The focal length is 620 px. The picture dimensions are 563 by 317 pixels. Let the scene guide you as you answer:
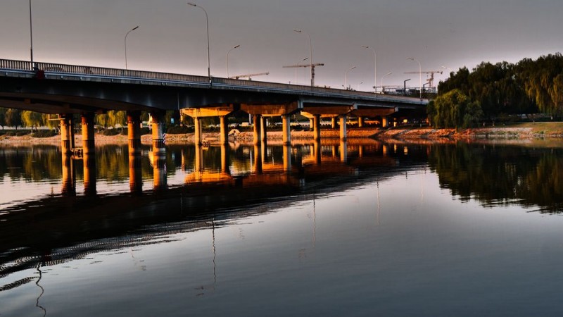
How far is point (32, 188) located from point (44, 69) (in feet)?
77.6

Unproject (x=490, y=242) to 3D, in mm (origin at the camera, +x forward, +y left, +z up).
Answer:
(22062, -7404, -2984)

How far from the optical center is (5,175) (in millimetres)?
61531

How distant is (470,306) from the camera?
14859 mm

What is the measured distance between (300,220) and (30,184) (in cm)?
3113

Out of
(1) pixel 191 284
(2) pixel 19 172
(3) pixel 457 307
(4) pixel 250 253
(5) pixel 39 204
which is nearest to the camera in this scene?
(3) pixel 457 307

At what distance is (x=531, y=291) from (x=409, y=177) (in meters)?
33.2

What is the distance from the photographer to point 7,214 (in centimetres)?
3256

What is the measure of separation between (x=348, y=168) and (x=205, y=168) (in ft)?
49.3

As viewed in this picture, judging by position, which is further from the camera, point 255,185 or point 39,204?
point 255,185

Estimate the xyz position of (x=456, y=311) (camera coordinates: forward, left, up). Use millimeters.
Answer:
(14477, -4072, -3564)

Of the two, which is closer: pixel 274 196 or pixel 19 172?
pixel 274 196

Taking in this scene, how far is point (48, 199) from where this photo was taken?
129ft

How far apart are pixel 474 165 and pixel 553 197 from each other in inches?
1026

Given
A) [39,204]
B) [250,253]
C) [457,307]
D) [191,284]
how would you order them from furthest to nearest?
[39,204] → [250,253] → [191,284] → [457,307]

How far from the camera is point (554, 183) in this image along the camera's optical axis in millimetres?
40531

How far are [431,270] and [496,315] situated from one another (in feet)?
13.5

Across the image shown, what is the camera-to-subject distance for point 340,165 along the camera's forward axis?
6625 centimetres

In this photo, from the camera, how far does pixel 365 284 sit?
16.9 m

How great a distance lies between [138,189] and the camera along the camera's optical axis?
4412 cm

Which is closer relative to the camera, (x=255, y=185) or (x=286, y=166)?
(x=255, y=185)

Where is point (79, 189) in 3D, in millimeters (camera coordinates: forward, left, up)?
(45125, 14683, -2273)

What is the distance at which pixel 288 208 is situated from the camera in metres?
32.2
